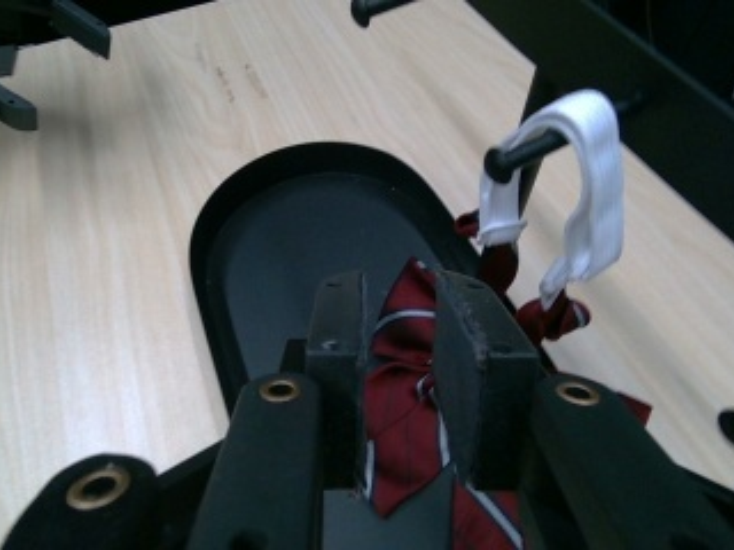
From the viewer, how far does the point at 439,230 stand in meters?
0.316

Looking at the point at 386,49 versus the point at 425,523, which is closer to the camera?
the point at 425,523

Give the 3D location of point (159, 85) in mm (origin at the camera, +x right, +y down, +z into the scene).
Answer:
(-179, -163, 421)

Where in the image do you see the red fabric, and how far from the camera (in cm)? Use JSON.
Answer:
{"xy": [404, 402], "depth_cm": 25.7}

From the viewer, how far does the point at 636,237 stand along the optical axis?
32.8 cm

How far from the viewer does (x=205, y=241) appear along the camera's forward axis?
31.4 cm

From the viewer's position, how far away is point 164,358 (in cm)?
28.4

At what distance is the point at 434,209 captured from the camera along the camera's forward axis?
312mm

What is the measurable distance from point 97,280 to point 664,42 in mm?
1459

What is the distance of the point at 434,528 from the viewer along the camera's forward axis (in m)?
0.233

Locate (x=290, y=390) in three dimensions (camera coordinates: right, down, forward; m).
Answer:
(-0.011, 0.016, 0.070)

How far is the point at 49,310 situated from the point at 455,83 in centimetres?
34.2

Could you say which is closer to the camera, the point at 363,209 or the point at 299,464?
the point at 299,464

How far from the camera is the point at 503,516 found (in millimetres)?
229

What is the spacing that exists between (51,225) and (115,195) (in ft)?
0.155

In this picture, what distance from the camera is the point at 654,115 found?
0.118 meters

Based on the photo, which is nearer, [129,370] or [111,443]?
[111,443]

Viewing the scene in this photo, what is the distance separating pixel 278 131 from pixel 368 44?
13.2cm
